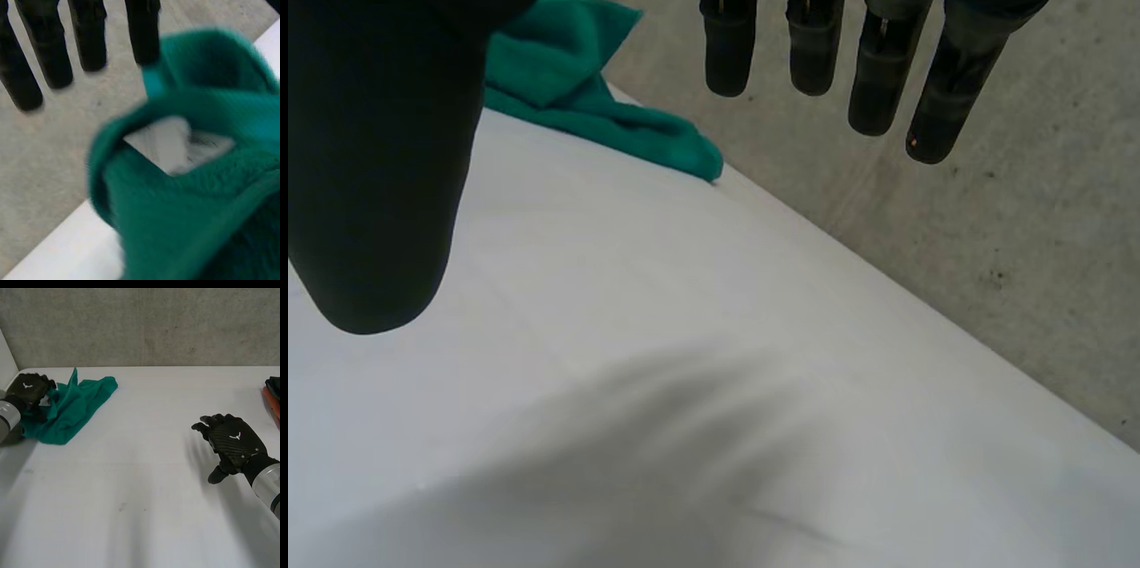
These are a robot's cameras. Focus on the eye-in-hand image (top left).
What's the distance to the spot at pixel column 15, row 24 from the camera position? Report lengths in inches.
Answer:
roughly 18.9 inches
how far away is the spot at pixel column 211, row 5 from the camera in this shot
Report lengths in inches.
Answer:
roughly 23.4 inches
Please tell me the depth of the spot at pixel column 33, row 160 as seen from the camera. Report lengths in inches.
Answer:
roughly 19.5 inches
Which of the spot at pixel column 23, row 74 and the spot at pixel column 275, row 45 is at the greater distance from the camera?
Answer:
the spot at pixel column 275, row 45
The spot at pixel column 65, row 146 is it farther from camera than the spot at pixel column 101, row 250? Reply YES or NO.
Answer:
YES
